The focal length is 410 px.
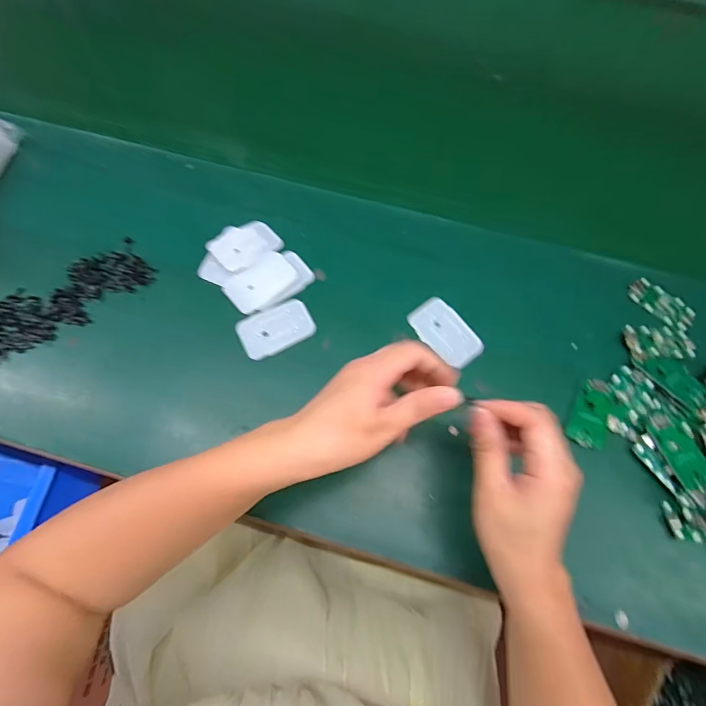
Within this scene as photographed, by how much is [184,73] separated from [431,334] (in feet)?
4.765

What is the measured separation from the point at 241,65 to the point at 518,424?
1.571 m

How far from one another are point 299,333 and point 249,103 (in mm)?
1380

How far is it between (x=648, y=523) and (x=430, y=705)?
0.752 ft

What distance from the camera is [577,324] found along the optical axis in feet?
1.364

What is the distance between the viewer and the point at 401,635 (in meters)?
0.353

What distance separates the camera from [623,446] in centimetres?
36.7

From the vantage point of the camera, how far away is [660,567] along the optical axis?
0.338m

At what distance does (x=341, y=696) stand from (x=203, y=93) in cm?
166.0

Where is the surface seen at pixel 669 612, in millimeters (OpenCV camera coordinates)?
(252, 207, 330)

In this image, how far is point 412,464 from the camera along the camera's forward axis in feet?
1.197

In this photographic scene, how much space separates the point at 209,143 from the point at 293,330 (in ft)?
4.438

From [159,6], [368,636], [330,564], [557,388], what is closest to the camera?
[368,636]

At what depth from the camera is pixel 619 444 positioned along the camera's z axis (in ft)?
1.206

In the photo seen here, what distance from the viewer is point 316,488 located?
374 millimetres

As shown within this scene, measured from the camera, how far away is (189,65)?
4.423 ft

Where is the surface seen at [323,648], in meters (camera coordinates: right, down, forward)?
(-0.023, 0.233, 0.325)

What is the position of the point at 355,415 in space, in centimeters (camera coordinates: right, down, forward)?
(0.2, 3.8, 25.6)

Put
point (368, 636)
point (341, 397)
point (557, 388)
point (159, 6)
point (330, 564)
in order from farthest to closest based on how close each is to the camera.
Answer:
point (159, 6) > point (330, 564) > point (557, 388) > point (368, 636) > point (341, 397)

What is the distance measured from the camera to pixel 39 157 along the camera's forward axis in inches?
18.63

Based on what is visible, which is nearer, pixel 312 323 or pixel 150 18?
pixel 312 323

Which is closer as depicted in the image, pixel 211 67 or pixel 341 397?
pixel 341 397

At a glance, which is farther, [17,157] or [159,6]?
[159,6]
